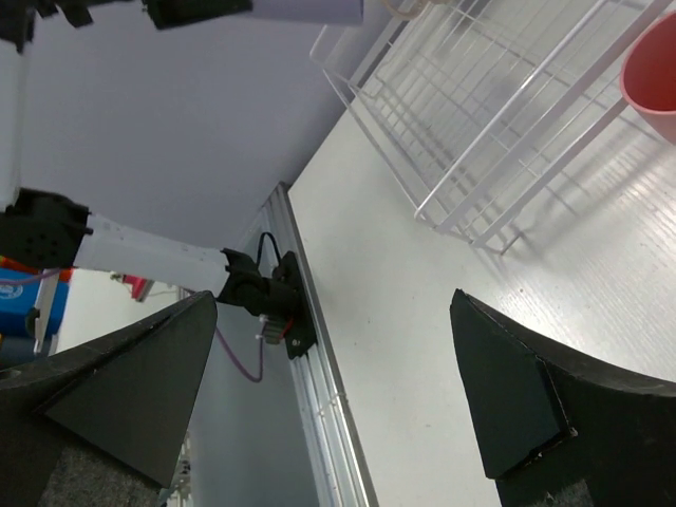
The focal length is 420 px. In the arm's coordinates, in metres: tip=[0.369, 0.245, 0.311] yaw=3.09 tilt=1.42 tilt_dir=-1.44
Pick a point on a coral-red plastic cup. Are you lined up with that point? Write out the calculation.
Coral-red plastic cup: at (649, 69)
Going straight down, the gripper lands at: (630, 384)
Error right in the image ≈ 0.095 m
Error up in the image ≈ 0.194 m
Image right, in the arm's axes = (cos(yaw), sin(yaw)) = (cos(3.09), sin(3.09)) = (-0.999, 0.052)
Image up, in the arm's axes = (-sin(yaw), cos(yaw)) = (-0.052, -0.999)
Move = error right * image right + error up * image up = 0.095 * (-0.999, 0.052) + 0.194 * (-0.052, -0.999) = (-0.105, -0.189) m
Goal = tip + move = (0.369, 0.245) + (-0.105, -0.189) = (0.264, 0.056) m
Length of the move = sqrt((-0.105)^2 + (-0.189)^2) = 0.216 m
Lined up (within 0.02 m)? 0.216 >= 0.02, so no
